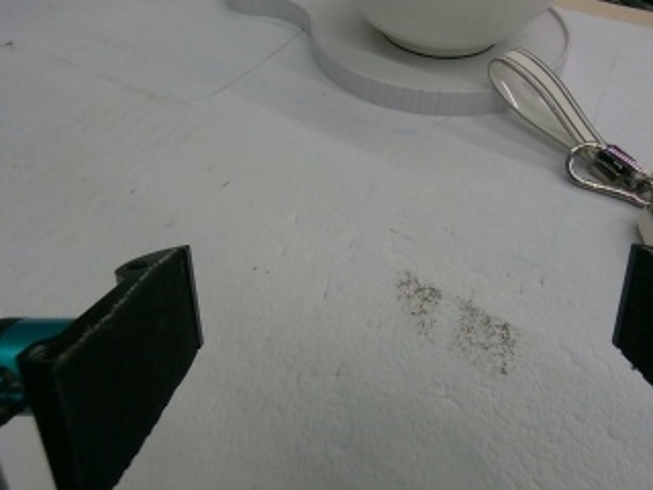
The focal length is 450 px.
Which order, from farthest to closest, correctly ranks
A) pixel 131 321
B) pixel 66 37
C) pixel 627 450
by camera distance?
pixel 66 37 > pixel 627 450 > pixel 131 321

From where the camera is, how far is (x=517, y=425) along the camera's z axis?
0.140m

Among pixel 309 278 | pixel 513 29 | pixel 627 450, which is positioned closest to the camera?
pixel 627 450

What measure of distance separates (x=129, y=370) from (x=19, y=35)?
35.3 centimetres

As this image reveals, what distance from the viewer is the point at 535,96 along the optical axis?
22.8 cm

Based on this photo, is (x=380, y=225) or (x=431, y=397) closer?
(x=431, y=397)

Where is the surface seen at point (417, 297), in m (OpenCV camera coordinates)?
(0.036, 0.020, 0.173)

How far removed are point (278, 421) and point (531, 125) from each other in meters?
0.199

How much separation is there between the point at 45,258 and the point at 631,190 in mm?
262

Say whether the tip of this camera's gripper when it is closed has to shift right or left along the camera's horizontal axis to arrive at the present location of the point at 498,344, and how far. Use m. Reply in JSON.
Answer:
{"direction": "right", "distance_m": 0.046}

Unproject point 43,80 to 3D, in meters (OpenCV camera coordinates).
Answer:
(-0.174, -0.102, 0.286)

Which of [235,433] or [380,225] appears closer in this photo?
[235,433]

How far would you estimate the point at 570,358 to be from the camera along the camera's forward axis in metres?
0.152

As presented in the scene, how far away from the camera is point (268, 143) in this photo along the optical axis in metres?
0.236

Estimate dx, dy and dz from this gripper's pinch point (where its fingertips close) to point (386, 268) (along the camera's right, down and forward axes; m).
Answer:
(0.008, 0.003, 0.070)

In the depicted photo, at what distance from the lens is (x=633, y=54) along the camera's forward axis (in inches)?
11.05

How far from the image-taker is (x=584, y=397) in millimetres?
144

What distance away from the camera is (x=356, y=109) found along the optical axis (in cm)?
25.2

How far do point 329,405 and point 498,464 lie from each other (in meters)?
0.056

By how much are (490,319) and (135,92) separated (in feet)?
0.783

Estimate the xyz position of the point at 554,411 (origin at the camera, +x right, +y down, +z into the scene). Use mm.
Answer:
(75, 55, 141)

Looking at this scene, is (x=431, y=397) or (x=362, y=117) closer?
(x=431, y=397)

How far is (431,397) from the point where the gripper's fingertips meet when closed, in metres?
0.061

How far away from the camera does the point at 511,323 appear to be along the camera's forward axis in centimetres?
16.2

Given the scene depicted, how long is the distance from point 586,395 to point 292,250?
0.123m

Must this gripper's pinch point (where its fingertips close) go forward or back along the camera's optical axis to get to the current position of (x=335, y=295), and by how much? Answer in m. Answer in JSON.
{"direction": "forward", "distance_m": 0.064}

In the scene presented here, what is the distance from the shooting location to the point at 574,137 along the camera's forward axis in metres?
0.208
